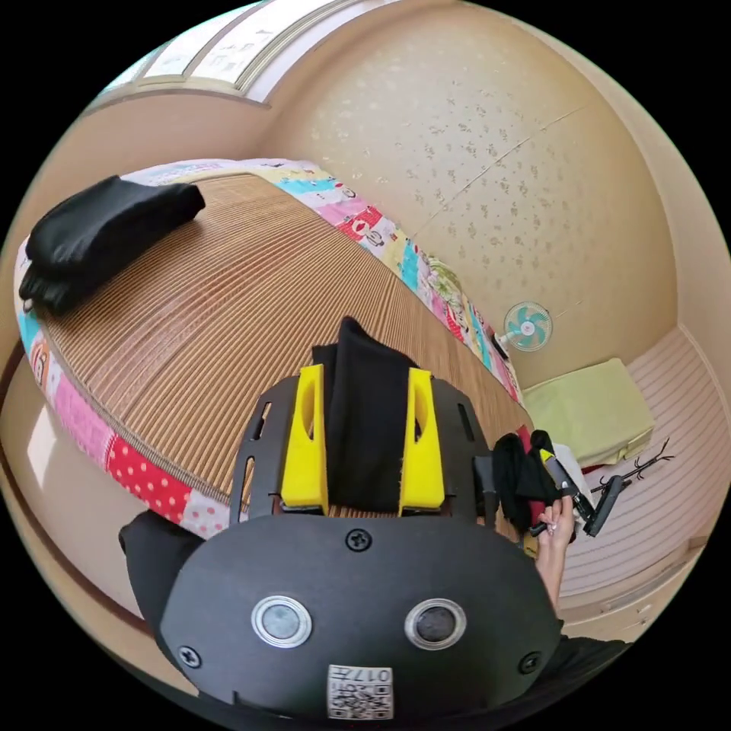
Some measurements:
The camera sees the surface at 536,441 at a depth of 64.3 centimetres.
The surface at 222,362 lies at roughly 26.8 centimetres from the camera.
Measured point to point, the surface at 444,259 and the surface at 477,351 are 86.9 centimetres apart.
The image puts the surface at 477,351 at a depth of 110.4 centimetres.
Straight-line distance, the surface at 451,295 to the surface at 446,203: 72.8 centimetres.
